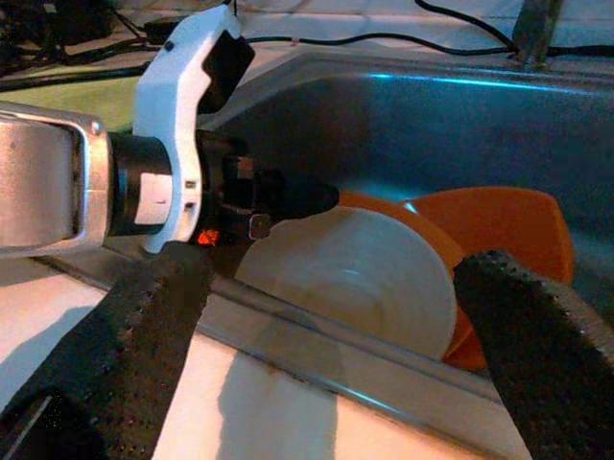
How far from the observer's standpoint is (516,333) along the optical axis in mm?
78

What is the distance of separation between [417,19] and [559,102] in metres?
0.198

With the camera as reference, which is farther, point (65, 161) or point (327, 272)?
point (327, 272)

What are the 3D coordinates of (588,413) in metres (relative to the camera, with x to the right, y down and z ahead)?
(0.046, 0.030, 0.061)

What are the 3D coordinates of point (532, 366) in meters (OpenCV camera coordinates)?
(0.044, 0.026, 0.074)

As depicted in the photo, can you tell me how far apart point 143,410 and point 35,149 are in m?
0.105

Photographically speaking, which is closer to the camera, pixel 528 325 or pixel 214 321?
pixel 528 325

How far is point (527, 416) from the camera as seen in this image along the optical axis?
0.246ft

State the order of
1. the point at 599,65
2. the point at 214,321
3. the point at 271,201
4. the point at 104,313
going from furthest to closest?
the point at 599,65 → the point at 271,201 → the point at 214,321 → the point at 104,313

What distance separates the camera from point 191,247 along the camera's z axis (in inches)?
3.84

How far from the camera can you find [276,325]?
16.0 centimetres

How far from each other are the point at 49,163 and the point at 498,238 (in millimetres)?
324

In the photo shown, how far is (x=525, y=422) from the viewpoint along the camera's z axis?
76 mm

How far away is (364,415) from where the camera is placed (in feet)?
0.426

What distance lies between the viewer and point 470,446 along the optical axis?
0.389ft

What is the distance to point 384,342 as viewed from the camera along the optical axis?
15.3 centimetres

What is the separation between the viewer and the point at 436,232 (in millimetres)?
342

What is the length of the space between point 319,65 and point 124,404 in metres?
0.461

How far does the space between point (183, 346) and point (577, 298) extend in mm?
79

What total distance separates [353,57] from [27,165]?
16.37 inches

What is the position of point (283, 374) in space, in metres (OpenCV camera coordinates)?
(-0.008, 0.055, 0.145)

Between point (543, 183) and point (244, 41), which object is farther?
point (543, 183)

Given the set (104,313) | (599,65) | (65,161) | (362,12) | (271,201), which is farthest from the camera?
(362,12)
